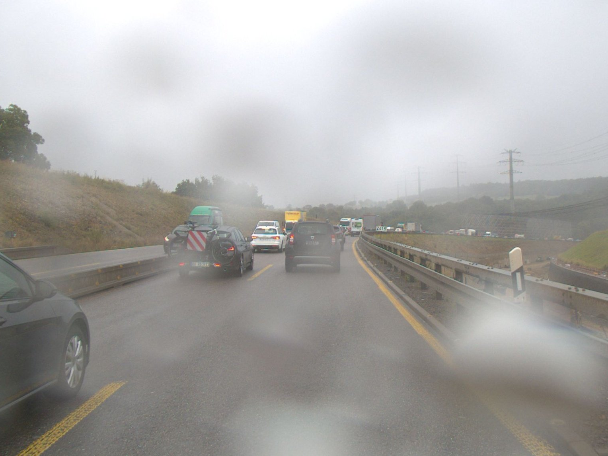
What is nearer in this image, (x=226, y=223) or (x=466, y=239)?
(x=466, y=239)

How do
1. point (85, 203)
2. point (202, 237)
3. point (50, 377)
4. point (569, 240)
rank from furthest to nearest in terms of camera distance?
point (85, 203) → point (202, 237) → point (569, 240) → point (50, 377)

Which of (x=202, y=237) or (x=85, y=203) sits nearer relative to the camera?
(x=202, y=237)

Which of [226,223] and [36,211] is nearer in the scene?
[226,223]

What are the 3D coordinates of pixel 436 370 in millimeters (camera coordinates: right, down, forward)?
(1382, 1418, 6682)

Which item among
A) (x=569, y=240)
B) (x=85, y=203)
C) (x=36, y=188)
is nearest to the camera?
(x=569, y=240)

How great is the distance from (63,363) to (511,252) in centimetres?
440

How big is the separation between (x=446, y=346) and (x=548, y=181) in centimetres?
254

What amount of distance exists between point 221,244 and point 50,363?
11.9 metres

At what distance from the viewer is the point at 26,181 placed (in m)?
55.7

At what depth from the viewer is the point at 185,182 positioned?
1695cm

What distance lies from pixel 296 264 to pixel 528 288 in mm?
13760

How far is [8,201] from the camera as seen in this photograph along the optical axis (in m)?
47.1

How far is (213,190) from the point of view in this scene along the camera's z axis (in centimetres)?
1706

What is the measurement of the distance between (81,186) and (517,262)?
66.7 meters

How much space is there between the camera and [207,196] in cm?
1700

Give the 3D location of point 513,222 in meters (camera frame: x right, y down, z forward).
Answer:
(2.19, -0.06, 6.64)

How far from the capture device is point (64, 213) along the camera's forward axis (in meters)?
53.2

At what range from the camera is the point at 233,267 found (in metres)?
17.6

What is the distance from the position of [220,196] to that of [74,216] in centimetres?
4073

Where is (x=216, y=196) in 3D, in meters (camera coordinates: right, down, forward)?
(-2.32, -0.79, 17.11)

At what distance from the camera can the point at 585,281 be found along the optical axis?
21.2ft

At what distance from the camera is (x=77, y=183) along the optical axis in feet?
221
